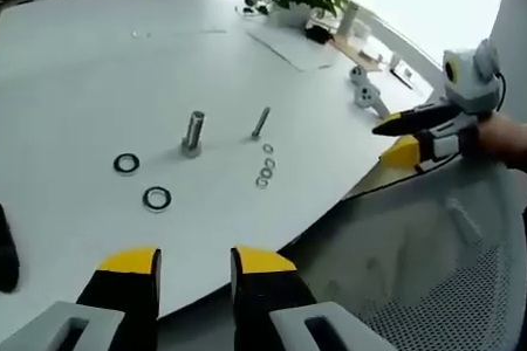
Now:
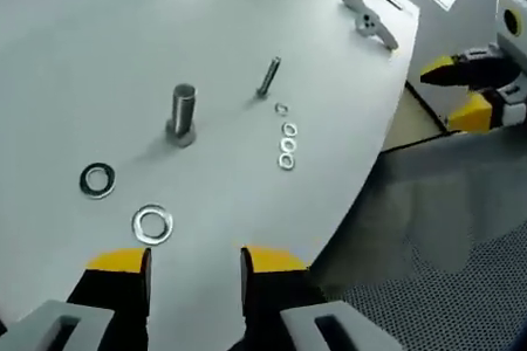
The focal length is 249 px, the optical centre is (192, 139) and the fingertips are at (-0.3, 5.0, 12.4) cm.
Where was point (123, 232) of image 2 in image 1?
[137, 200]
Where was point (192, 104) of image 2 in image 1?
[201, 124]
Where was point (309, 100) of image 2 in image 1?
[294, 149]
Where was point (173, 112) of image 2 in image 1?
[188, 132]
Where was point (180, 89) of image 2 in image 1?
[195, 113]
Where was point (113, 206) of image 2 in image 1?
[133, 182]
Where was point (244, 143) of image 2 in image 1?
[234, 164]
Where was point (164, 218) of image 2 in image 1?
[167, 197]
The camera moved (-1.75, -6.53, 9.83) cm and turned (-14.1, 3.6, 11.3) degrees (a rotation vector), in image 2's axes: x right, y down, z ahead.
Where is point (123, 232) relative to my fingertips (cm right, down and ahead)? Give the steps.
Same point in image 1: (137, 200)
Lens distortion: small
Corrected for the turn = (137, 200) rotated by (14.1, -3.6, -11.3) degrees = (129, 149)
Disparity in y = 149 - 232 = -83 px
Pixels from centre = 149 - 139 = 10 px
Depth = (focal length * move down - pixels from centre * move ahead) / disparity = (249 * (-6.53) - 10 * 9.83) / (-83) = (-1625.97 - 98.3) / (-83) = -1724.27 / (-83) = 20.8 cm
Right of the camera: about -6.2 cm
Down from the camera: about 8.4 cm
From the fingertips = (right, down, depth) - fingertips = (-6.2, 8.4, 20.8) - (-0.3, 5.0, 12.4) = (-5.9, 3.4, 8.4) cm
Between the fingers? no
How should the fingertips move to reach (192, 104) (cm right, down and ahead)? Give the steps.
Same point in image 1: (201, 124)
Lens distortion: small
Corrected for the turn = (201, 124) rotated by (14.1, -3.6, -11.3) degrees = (176, 61)
Disparity in y = 61 - 104 = -43 px
Pixels from centre = 61 - 139 = -78 px
Depth = (focal length * move down - pixels from centre * move ahead) / disparity = (249 * (-6.53) - (-78) * 9.83) / (-43) = (-1625.97 - (-766.74)) / (-43) = -859.23 / (-43) = 20.0 cm
Right of the camera = (x - centre x) * depth / focal length = (192 - 192) * 20.0 / 249 = 0.0 cm
Down from the camera = (y - centre y) * depth / focal length = (104 - 139) * 20.0 / 249 = -2.8 cm
From the fingertips = (right, down, depth) - fingertips = (0.0, -2.8, 20.0) - (-0.3, 5.0, 12.4) = (0.3, -7.8, 7.6) cm
Between the fingers? no
